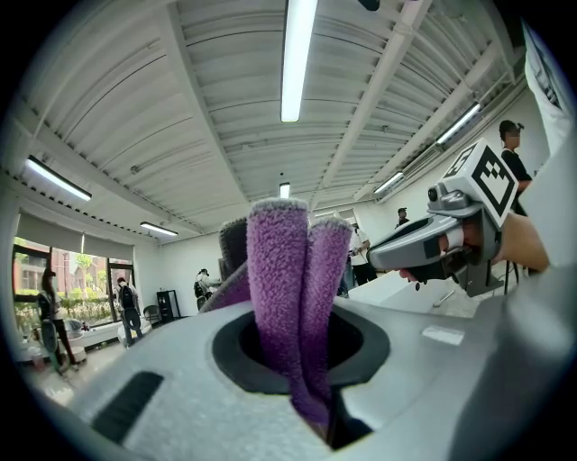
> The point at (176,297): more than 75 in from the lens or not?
Yes
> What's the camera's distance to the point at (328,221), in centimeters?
About 7.7 cm
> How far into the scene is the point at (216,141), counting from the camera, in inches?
About 52.6 in
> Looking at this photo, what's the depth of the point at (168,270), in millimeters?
About 3500 mm
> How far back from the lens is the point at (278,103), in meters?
About 1.197 m
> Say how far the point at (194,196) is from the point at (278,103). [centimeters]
About 232.0 cm
